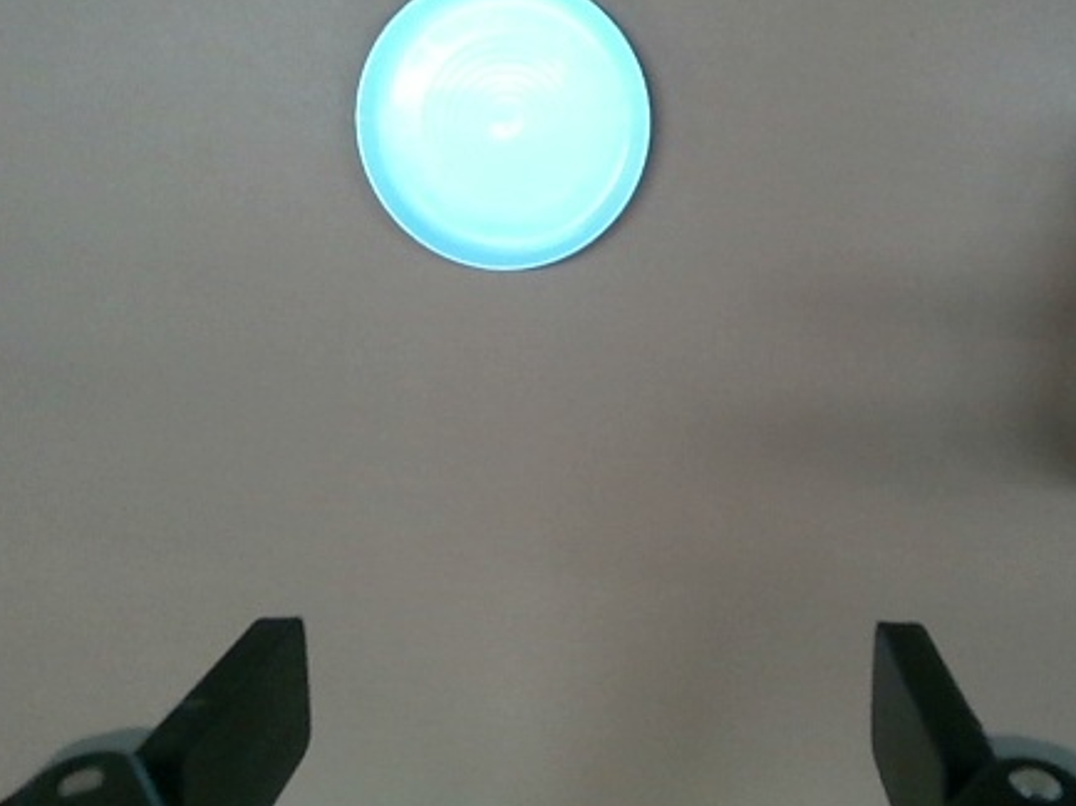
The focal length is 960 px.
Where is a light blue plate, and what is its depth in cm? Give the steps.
Position in the image: (502, 97)
Opposite edges: (355, 120), (648, 120)
Span in the image = 648 − 355 = 293 px
True span ≈ 18.4 cm
Distance = focal length × true span / span in the image = 960 × 18.4 / 293 = 60.3 cm
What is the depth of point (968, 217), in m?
0.630
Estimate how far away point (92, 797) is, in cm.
10.1
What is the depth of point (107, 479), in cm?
66.0
